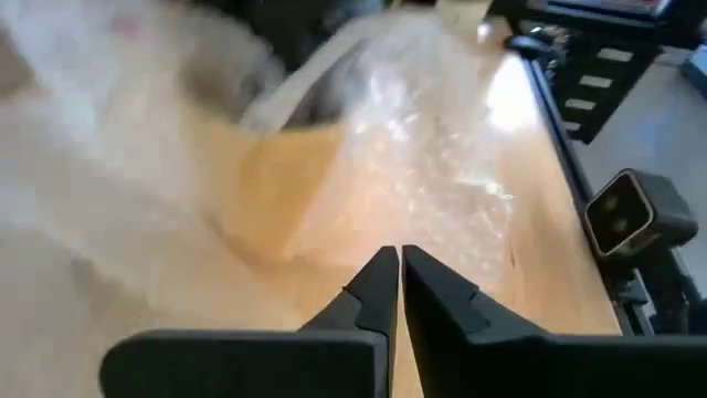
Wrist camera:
Q1. Guess how far pixel (652, 19) is from the lens.
A) 87 centimetres
B) 52 centimetres
A1. B

Q2. what's the real distance pixel (630, 40) to pixel (610, 66)
A) 16 centimetres
B) 10 centimetres
C) 4 centimetres
D) 6 centimetres
A2. C

Q3. How far is pixel (268, 352) from where the picture was taken?
A) 6 centimetres
B) 3 centimetres
A3. B

Q4. Please determine whether pixel (630, 40) is closer to the camera than pixel (17, 268).
A) No
B) Yes
A4. A

Q5. Work out how far pixel (630, 198) is from the camera's viewpoint.
A) 11 centimetres
B) 21 centimetres
C) 73 centimetres
D) 39 centimetres
A5. B

Q6. the camera and pixel (614, 32) more than 41 centimetres apart?
A) Yes
B) No
A6. A

Q7. Report the depth value at pixel (610, 66).
A) 55 centimetres
B) 218 centimetres
C) 27 centimetres
D) 109 centimetres
A7. A

